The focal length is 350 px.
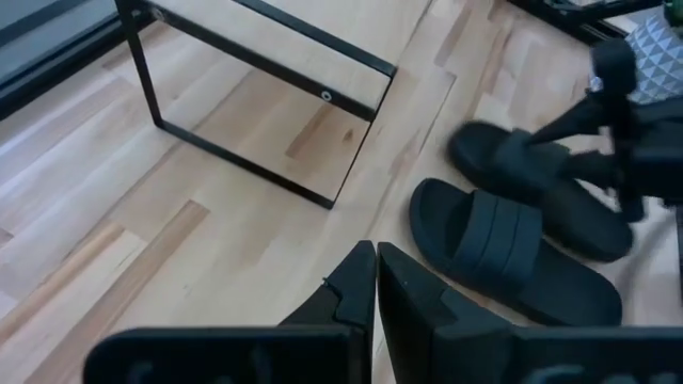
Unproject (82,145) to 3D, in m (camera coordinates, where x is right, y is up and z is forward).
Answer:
(-0.241, 0.046, 0.315)

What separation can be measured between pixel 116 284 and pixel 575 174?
0.44 metres

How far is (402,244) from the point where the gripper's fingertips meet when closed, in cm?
23.7

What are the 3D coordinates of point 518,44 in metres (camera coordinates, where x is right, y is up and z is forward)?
(0.252, 0.219, 0.498)

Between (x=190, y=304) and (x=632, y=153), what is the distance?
1.251ft

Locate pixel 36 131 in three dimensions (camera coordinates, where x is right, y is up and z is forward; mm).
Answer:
(-280, 58, 311)

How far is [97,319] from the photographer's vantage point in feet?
0.87

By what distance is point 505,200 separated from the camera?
1.168 feet

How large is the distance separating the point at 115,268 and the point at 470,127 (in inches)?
15.08

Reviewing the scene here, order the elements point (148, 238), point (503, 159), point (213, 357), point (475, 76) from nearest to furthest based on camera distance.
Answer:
point (213, 357) → point (148, 238) → point (503, 159) → point (475, 76)

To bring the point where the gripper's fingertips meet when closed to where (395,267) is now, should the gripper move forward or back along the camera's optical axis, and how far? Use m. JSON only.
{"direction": "back", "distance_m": 0.026}

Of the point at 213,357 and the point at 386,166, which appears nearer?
the point at 213,357

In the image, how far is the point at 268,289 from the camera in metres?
0.30

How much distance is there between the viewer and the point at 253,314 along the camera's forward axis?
0.29 meters

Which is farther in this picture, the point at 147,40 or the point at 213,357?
the point at 147,40

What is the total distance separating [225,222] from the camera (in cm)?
31.5

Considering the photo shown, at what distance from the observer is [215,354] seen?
0.04 m

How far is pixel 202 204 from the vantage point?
1.041ft

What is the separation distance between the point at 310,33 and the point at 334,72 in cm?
3.2

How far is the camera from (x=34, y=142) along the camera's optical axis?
0.31m

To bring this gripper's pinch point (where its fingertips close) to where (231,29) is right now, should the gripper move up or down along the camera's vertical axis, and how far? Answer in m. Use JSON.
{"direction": "up", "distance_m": 0.138}

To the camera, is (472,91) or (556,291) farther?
(472,91)

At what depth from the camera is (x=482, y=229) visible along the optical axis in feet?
1.10

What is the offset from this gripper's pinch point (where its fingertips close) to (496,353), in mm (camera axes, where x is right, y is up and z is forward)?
(7, 1, -72)

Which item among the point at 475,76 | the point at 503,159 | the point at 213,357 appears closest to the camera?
the point at 213,357

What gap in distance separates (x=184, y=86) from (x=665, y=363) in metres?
0.40

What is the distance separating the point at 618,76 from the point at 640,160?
0.07m
